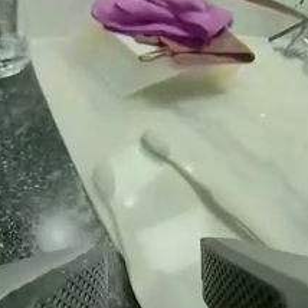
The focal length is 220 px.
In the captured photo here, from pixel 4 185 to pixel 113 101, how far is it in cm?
13.6

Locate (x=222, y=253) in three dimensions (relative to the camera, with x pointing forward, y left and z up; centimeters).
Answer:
(8.8, -2.9, -4.4)

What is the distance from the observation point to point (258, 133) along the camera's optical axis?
0.26 metres

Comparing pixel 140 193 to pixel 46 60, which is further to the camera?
pixel 46 60

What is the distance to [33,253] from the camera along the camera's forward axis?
12.0 centimetres

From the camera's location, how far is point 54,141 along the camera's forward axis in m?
0.18

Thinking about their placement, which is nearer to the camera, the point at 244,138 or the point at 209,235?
the point at 209,235

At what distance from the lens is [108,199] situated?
0.517ft

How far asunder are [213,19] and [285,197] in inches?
8.23

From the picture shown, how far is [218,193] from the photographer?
185 mm

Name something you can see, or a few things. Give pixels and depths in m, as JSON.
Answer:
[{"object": "purple cloth", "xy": [160, 13], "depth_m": 0.222}]

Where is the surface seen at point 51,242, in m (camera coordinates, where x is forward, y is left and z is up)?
(0.128, 0.065, -0.058)

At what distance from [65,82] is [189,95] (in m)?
0.15

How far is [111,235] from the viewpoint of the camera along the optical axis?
5.57 inches

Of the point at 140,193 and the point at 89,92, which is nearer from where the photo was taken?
the point at 140,193

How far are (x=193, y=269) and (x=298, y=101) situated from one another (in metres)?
0.38

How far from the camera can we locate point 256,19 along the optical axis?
51.8cm

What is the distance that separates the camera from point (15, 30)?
19.6 cm
